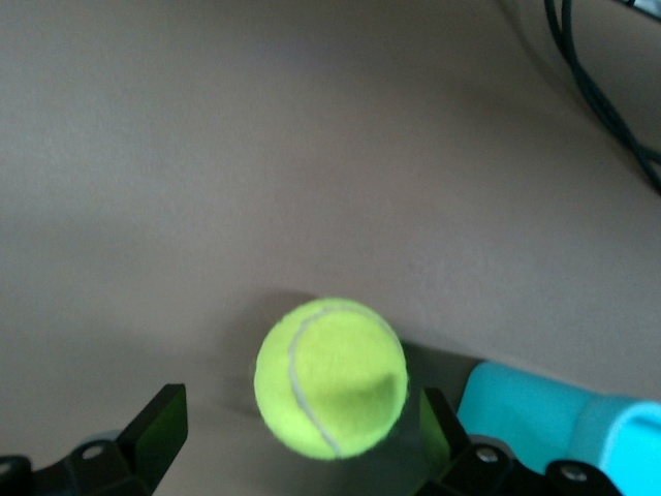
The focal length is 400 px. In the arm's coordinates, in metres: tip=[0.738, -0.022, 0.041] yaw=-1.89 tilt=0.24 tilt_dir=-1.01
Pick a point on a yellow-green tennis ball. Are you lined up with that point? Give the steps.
Yellow-green tennis ball: pixel (332, 379)
Where the gripper would land: (306, 395)
Offset right in the image ~ 0.009 m
Offset up in the image ~ 0.009 m
Image right, in the arm's axes = (cos(yaw), sin(yaw)) = (cos(-1.89), sin(-1.89)) = (-0.314, -0.949)
Image up, in the arm's axes = (-sin(yaw), cos(yaw)) = (0.949, -0.314)
Move = offset right * image right + offset up * image up = 0.009 * (-0.314, -0.949) + 0.009 * (0.949, -0.314) = (0.006, -0.011) m
Goal = tip + move = (0.738, -0.022) + (0.006, -0.011) = (0.744, -0.033) m
Distance to move = sqrt(0.006**2 + (-0.011)**2) = 0.013 m
Lined up (within 0.02 m)? 0.013 < 0.02, so yes
